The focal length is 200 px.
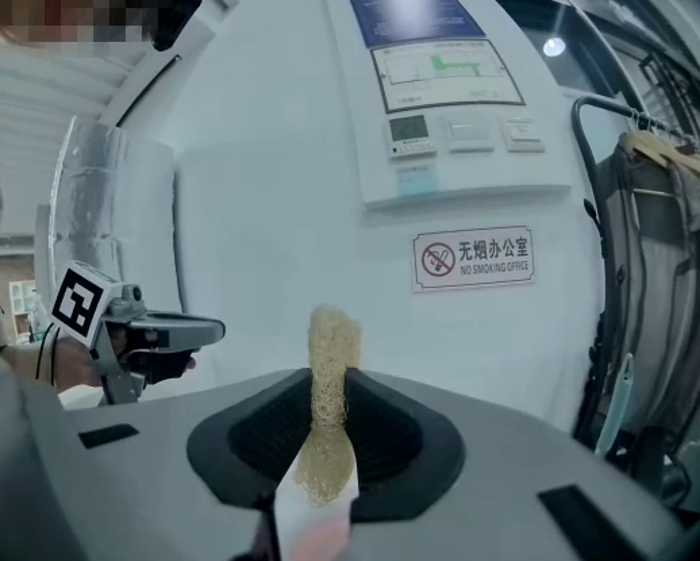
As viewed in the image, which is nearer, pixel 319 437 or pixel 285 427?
pixel 285 427

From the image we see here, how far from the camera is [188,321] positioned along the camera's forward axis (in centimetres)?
18.6

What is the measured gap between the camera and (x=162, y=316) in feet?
0.61

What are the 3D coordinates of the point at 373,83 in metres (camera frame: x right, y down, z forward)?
(0.061, -0.418, 0.329)

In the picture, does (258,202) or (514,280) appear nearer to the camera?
(514,280)

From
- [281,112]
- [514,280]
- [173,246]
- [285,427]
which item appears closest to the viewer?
[285,427]

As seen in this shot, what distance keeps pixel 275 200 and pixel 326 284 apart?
237 mm

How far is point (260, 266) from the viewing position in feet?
1.53

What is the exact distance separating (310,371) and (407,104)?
1.539 feet

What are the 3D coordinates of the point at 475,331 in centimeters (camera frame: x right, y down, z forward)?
(25.0, 10.3, 37.6)

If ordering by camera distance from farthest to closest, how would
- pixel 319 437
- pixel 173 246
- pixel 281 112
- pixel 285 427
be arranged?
pixel 173 246, pixel 281 112, pixel 319 437, pixel 285 427

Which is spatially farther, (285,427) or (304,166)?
(304,166)

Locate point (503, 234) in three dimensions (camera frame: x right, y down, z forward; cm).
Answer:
(29.9, -8.5, 34.7)

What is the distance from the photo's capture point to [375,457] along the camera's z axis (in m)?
0.08

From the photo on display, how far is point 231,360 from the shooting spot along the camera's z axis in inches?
20.19

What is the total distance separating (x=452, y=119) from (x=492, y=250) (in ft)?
0.85

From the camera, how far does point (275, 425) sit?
69mm

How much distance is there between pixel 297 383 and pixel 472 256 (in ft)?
1.28

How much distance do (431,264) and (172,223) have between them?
742mm

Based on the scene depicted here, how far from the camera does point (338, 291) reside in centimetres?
43.4

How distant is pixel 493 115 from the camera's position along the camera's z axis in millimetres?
282

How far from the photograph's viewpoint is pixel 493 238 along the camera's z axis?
0.35m

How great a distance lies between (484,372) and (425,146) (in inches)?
18.01
